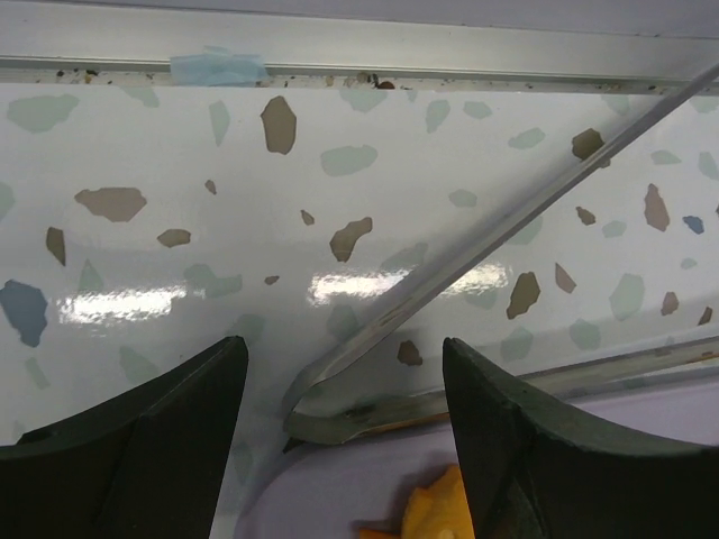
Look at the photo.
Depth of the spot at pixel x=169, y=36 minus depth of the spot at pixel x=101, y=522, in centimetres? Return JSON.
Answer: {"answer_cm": 9.5}
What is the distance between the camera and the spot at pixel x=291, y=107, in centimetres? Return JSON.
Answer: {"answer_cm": 15.6}
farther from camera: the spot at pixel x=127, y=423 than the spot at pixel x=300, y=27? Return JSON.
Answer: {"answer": false}
